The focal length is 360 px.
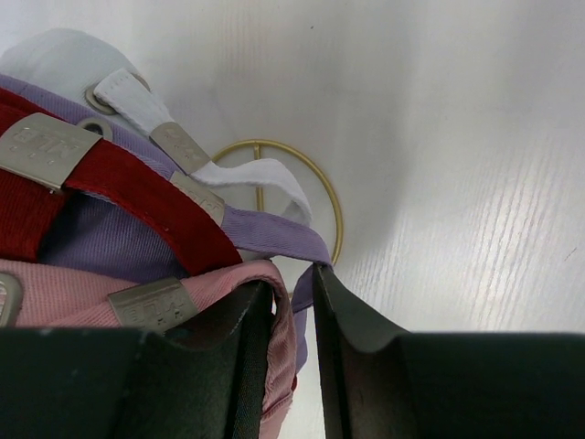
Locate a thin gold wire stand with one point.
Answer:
(332,194)

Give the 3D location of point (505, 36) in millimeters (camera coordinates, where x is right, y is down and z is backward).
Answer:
(126, -112, -213)

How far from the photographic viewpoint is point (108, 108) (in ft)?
0.492

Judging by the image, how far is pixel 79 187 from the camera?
0.369ft

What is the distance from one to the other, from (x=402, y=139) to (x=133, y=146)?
177 millimetres

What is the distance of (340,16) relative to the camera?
24.4 cm

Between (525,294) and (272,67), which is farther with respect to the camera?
(272,67)

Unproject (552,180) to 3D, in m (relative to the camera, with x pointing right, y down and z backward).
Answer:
(0.160, -0.026, -0.221)

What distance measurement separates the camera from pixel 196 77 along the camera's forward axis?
29.6 cm

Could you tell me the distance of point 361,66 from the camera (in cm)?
24.7

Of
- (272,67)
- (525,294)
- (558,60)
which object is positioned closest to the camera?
(558,60)

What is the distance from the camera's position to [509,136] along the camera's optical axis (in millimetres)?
224

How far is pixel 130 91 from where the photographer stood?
157mm

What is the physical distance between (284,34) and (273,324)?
0.217m

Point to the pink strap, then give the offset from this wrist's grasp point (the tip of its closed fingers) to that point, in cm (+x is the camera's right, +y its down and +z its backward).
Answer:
(280, 311), offset (-0.5, 1.7, 1.4)

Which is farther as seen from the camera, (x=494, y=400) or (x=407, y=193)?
(x=407, y=193)

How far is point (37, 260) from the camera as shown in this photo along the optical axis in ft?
0.385

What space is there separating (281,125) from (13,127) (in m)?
0.187

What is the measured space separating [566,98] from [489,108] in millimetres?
40
